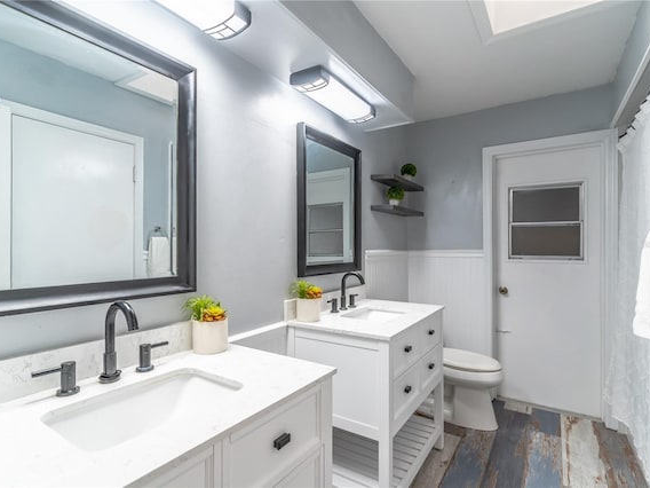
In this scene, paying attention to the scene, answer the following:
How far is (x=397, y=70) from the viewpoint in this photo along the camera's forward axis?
2151mm

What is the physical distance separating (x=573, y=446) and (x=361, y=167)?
7.21 ft

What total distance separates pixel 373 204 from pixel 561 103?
5.21 feet

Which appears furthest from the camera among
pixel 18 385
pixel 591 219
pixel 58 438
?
pixel 591 219

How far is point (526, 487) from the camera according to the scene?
1838 millimetres

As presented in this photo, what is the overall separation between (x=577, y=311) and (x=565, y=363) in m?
0.41

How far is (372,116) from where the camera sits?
6.96 ft

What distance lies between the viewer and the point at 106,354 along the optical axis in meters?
0.99

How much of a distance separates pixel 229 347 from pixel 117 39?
1100 mm

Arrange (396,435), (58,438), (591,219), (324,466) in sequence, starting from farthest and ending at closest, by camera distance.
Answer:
(591,219)
(396,435)
(324,466)
(58,438)

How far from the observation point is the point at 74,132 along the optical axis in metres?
1.01

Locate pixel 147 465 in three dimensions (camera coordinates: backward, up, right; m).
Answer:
(-0.62, -0.39, -0.32)

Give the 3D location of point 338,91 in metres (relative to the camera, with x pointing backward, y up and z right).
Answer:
(-1.81, 0.78, 0.07)

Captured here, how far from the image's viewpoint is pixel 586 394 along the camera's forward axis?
2.64 m

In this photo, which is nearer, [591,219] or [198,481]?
[198,481]

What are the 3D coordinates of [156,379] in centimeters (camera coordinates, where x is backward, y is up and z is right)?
(-104, -40, -50)

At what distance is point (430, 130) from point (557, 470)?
2578 millimetres

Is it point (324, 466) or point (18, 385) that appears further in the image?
point (324, 466)

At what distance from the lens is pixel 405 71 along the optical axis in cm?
226

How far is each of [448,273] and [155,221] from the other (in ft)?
8.22

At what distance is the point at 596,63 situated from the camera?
225 centimetres

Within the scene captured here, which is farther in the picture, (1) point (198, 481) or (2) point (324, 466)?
(2) point (324, 466)

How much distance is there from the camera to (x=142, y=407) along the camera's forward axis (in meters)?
0.99
